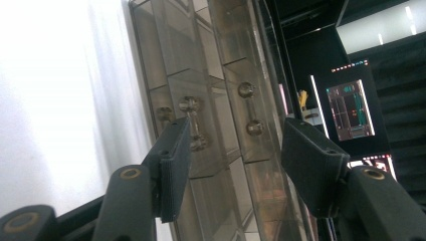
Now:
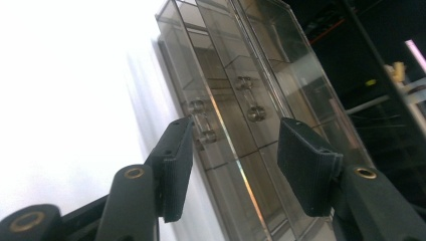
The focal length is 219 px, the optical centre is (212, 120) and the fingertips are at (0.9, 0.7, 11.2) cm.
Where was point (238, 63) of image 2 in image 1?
[240, 66]
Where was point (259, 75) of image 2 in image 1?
[260, 84]
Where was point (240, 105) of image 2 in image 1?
[236, 113]
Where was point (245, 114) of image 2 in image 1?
[240, 124]
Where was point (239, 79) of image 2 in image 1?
[246, 86]
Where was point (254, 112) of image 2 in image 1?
[255, 125]
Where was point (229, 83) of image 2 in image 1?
[225, 84]
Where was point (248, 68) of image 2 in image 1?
[249, 74]
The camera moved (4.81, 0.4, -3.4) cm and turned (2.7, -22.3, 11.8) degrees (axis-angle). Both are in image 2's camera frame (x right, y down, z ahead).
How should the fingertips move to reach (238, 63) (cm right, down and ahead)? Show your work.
Same point in image 1: (240, 66)
Lens distortion: small
Without the rotation = (240, 66) rotated by (-2.7, 22.3, -11.8) degrees = (322, 56)
Shift in x = 322 − 238 = 84 px
Pixels from centre = 322 − 212 = 110 px
Depth = (focal length × move right − pixels from centre × move ahead) / shift = (219 × 4.81 − 110 × (-3.4)) / 84 = (1053.39 − (-374)) / 84 = 1427.39 / 84 = 17.0 cm
Right of the camera = (x − centre x) × depth / focal length = (238 − 212) × 17.0 / 219 = 2.0 cm
Down from the camera = (y − centre y) × depth / focal length = (63 − 120) × 17.0 / 219 = -4.4 cm
From the fingertips = (right, down, depth) − fingertips = (2.0, -4.4, 17.0) − (0.9, 0.7, 11.2) = (1.1, -5.1, 5.8) cm
Would closing now pinch that exact spot? no
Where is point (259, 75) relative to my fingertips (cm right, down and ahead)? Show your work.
Same point in image 1: (260, 84)
Lens distortion: small
Without the rotation = (260, 84) rotated by (-2.7, 22.3, -11.8) degrees = (352, 69)
Shift in x = 352 − 259 = 93 px
Pixels from centre = 352 − 212 = 140 px
Depth = (focal length × move right − pixels from centre × move ahead) / shift = (219 × 4.81 − 140 × (-3.4)) / 93 = (1053.39 − (-476)) / 93 = 1529.39 / 93 = 16.4 cm
Right of the camera = (x − centre x) × depth / focal length = (259 − 212) × 16.4 / 219 = 3.5 cm
Down from the camera = (y − centre y) × depth / focal length = (75 − 120) × 16.4 / 219 = -3.4 cm
From the fingertips = (right, down, depth) − fingertips = (3.5, -3.4, 16.4) − (0.9, 0.7, 11.2) = (2.6, -4.1, 5.2) cm
Would closing now pinch that exact spot? no
